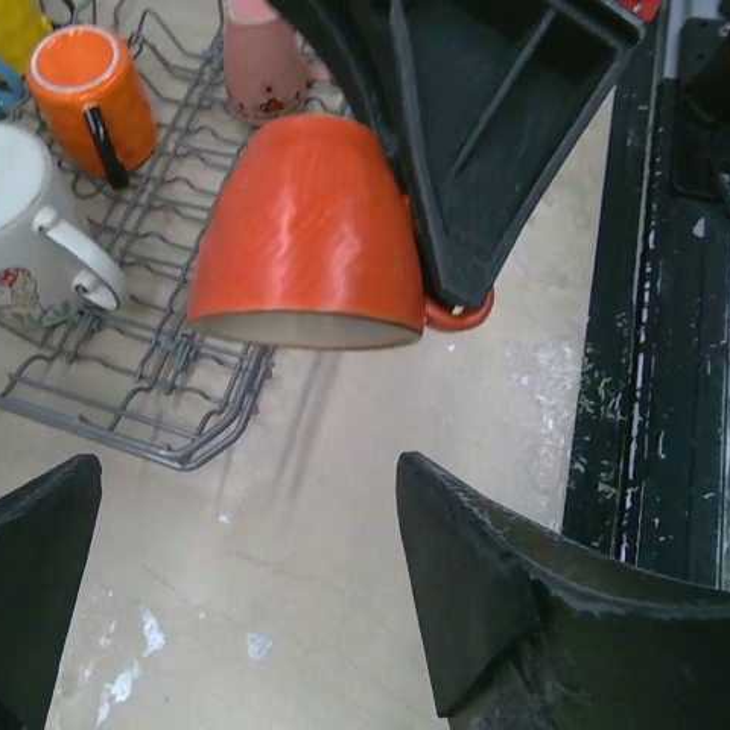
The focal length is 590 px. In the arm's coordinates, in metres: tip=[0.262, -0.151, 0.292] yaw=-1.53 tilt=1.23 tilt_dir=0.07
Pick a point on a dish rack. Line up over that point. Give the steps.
Dish rack: at (131, 380)
Spot straight below the gripper: (298, 563)
Offset right in the image ≈ -0.125 m
Offset up in the image ≈ 0.134 m
Image right, in the arm's axes = (cos(yaw), sin(yaw)) = (cos(-1.53), sin(-1.53)) = (0.041, -0.999)
Image up, in the arm's axes = (-sin(yaw), cos(yaw)) = (0.999, 0.041)
Move = offset right × image right + offset up × image up = -0.125 × (0.041, -0.999) + 0.134 × (0.999, 0.041) = (0.129, 0.130) m
New position = tip + move = (0.262, -0.151) + (0.129, 0.130) = (0.391, -0.021) m
Distance to move = √(0.129² + 0.130²) = 0.183 m
Lined up to begin with (within 0.02 m)? 0.183 ≥ 0.02, so no
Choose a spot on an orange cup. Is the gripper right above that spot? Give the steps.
Orange cup: at (307, 257)
Spot straight below the gripper: (298, 563)
Offset right in the image ≈ 0.017 m
Offset up in the image ≈ 0.043 m
Image right, in the arm's axes = (cos(yaw), sin(yaw)) = (cos(-1.53), sin(-1.53)) = (0.041, -0.999)
Image up, in the arm's axes = (-sin(yaw), cos(yaw)) = (0.999, 0.041)
Move = offset right × image right + offset up × image up = 0.017 × (0.041, -0.999) + 0.043 × (0.999, 0.041) = (0.044, -0.015) m
New position = tip + move = (0.262, -0.151) + (0.044, -0.015) = (0.306, -0.166) m
Distance to move = √(0.044² + (-0.015)²) = 0.046 m
Lined up (within 0.02 m)? 0.046 ≥ 0.02, so no
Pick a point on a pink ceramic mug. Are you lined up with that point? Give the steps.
Pink ceramic mug: at (269, 75)
Spot straight below the gripper: (298, 563)
Offset right in the image ≈ -0.013 m
Offset up in the image ≈ 0.367 m
Image right, in the arm's axes = (cos(yaw), sin(yaw)) = (cos(-1.53), sin(-1.53)) = (0.041, -0.999)
Image up, in the arm's axes = (-sin(yaw), cos(yaw)) = (0.999, 0.041)
Move = offset right × image right + offset up × image up = -0.013 × (0.041, -0.999) + 0.367 × (0.999, 0.041) = (0.366, 0.028) m
New position = tip + move = (0.262, -0.151) + (0.366, 0.028) = (0.628, -0.123) m
Distance to move = √(0.366² + 0.028²) = 0.367 m
Lined up (within 0.02 m)? 0.367 ≥ 0.02, so no
